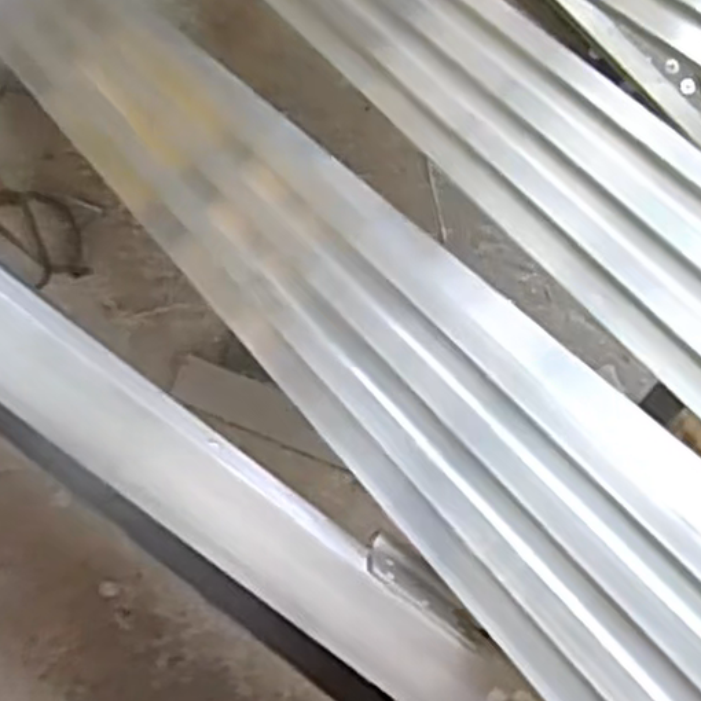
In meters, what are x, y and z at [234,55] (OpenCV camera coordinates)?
(-0.127, -0.326, 1.050)

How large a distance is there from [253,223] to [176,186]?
0.092m

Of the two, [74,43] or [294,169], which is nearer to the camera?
[294,169]

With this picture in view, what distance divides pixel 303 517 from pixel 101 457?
0.125 metres

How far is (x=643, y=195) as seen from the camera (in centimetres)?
62.4

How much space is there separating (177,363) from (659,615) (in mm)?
647

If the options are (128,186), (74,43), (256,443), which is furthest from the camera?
(256,443)

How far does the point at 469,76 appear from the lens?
2.351 feet

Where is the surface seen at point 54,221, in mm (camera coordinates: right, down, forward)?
(-313, -138, 1035)

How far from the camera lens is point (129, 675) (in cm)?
107.5

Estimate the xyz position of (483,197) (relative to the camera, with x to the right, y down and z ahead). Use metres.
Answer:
(0.098, -0.113, 0.692)

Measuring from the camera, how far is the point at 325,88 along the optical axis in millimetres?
1028

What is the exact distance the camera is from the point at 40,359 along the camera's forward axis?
569mm

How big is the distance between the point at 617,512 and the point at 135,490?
0.281 meters

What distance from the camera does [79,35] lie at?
917mm

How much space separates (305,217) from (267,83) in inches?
15.61

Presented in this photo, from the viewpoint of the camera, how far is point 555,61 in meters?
0.685

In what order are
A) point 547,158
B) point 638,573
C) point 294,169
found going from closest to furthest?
point 638,573, point 547,158, point 294,169

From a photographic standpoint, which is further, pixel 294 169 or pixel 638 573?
pixel 294 169

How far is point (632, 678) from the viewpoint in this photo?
1.668 feet

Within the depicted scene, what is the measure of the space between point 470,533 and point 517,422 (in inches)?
2.87

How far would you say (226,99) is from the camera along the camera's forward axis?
2.696ft

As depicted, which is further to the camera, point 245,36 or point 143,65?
point 245,36
